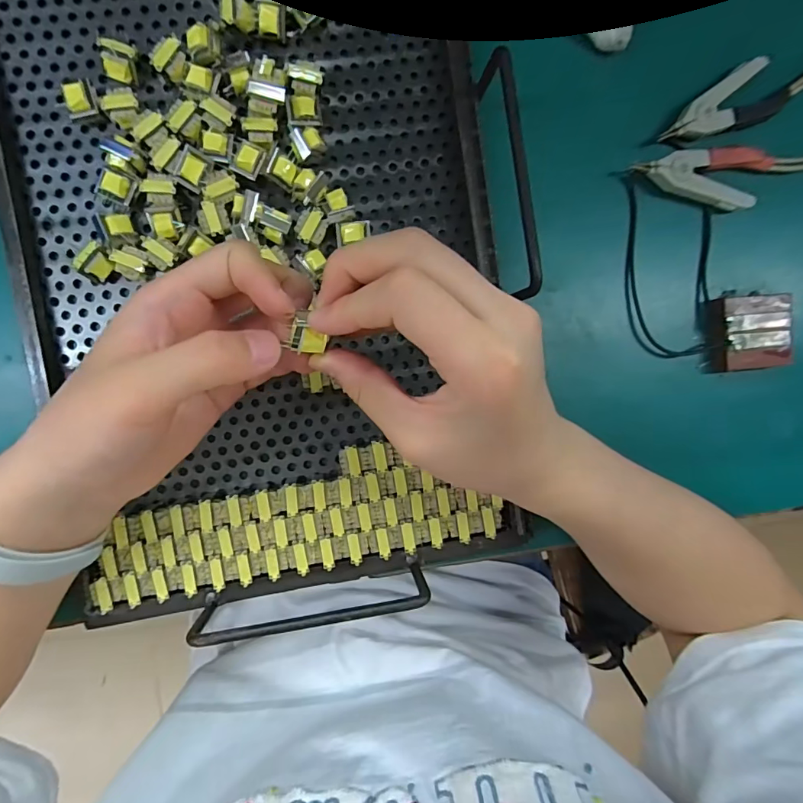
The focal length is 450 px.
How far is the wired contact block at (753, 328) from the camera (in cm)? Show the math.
Endpoints: (702, 333), (792, 333)
Physical size ≈ 6.0 cm
Apparent size = 792 - 702 = 90 px
Distance from the camera = focal length * physical size / apparent size = 450 * 6.0 / 90 = 30.0 cm
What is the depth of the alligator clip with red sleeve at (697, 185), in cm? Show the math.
Endpoints: (630, 167), (772, 167)
Physical size ≈ 9.1 cm
Apparent size = 772 - 630 = 142 px
Distance from the camera = focal length * physical size / apparent size = 450 * 9.1 / 142 = 28.8 cm
